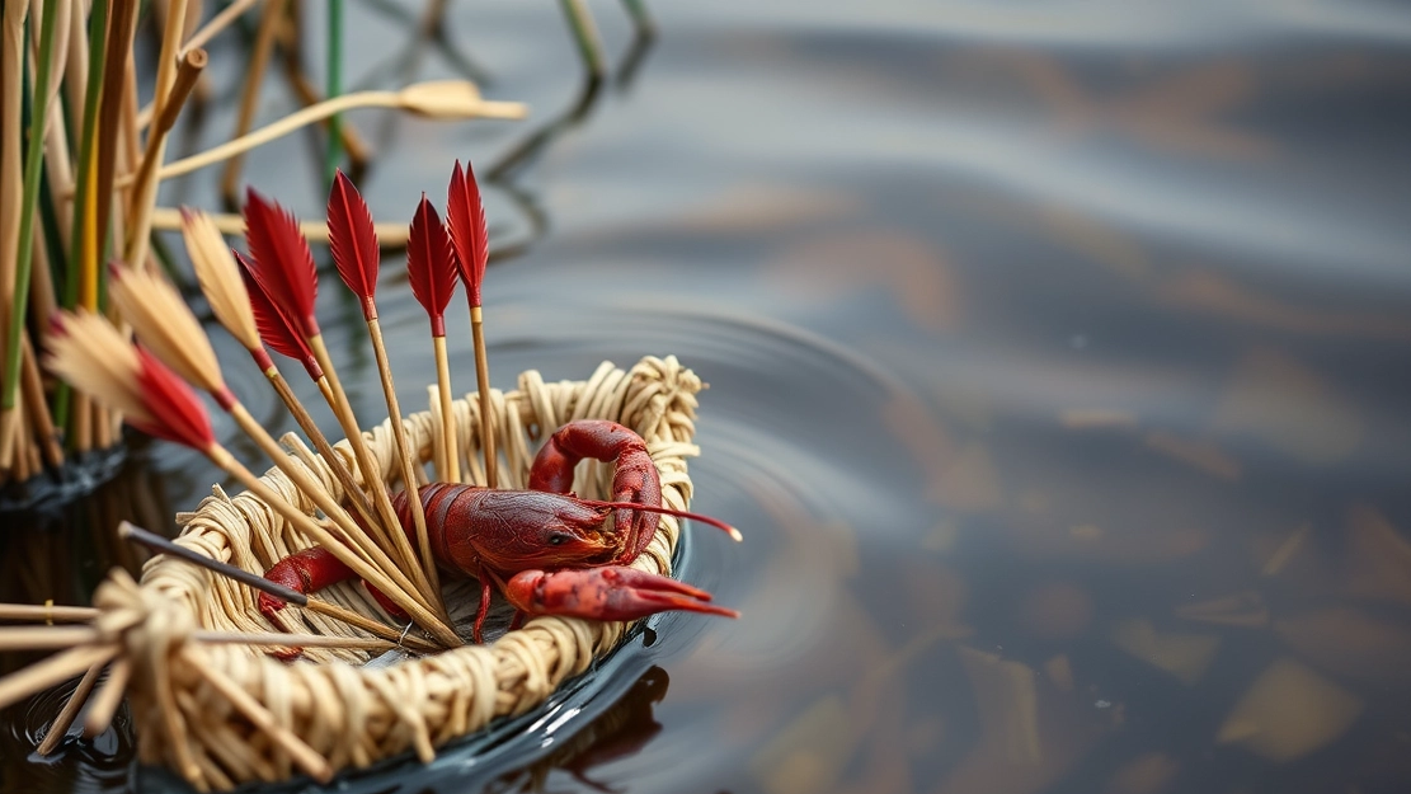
Of the spot at [751, 723] and the small wooden stick seen at [94, 634], the camera is closer to the small wooden stick seen at [94, 634].
The woven straw boat sits 599 mm from the camera.
The range from the camera to the red crayfish is 675 mm.
The z-distance from the camera to the spot at [558, 606] is 649 mm.
The distance from the camera to the spot at [517, 679] is 631 mm.
Seen from the camera, the spot at [1005, 365] lies at a depth of 877 mm.
